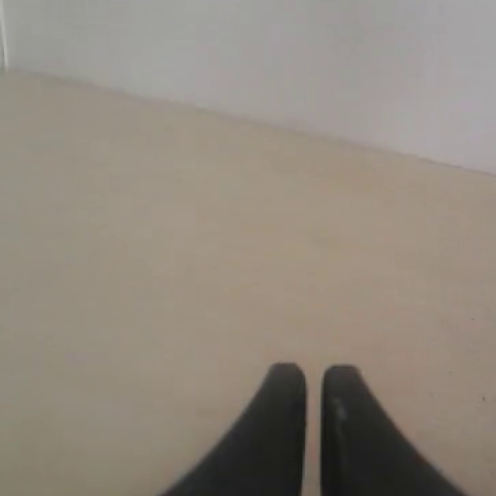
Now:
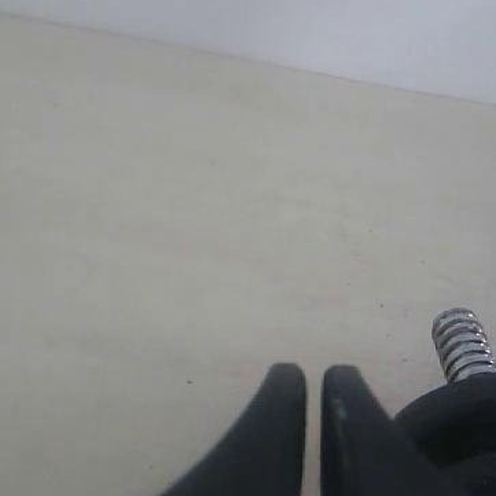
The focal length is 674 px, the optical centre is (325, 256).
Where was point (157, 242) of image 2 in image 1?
[268, 318]
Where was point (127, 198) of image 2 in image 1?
[242, 274]
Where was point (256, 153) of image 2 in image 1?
[364, 237]
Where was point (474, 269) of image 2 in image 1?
out of view
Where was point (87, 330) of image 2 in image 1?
[199, 399]
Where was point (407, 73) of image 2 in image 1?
out of view
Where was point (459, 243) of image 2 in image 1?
out of view
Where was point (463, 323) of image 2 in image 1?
out of view
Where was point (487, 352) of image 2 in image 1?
out of view
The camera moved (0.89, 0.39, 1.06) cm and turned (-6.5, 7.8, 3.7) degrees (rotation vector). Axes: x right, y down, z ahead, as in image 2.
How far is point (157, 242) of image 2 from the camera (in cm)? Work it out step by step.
In image 1: (268, 318)
Lens distortion: small
Without the rotation = (268, 318) rotated by (6.5, -7.8, -3.7) degrees = (176, 248)
Parallax in x = 176 − 157 = 19 px
Pixels from centre = 176 − 325 = -149 px
Depth = (focal length × move right − pixels from centre × move ahead) / parallax = (674 × 0.89 − (-149) × 1.06) / 19 = (599.86 − (-157.94)) / 19 = 757.8 / 19 = 39.9 cm
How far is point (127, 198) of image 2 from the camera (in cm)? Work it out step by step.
In image 1: (242, 274)
Lens distortion: small
Without the rotation = (242, 274) rotated by (6.5, -7.8, -3.7) degrees = (145, 205)
Parallax in x = 145 − 127 = 18 px
Pixels from centre = 145 − 325 = -180 px
Depth = (focal length × move right − pixels from centre × move ahead) / parallax = (674 × 0.89 − (-180) × 1.06) / 18 = (599.86 − (-190.8)) / 18 = 790.66 / 18 = 43.9 cm
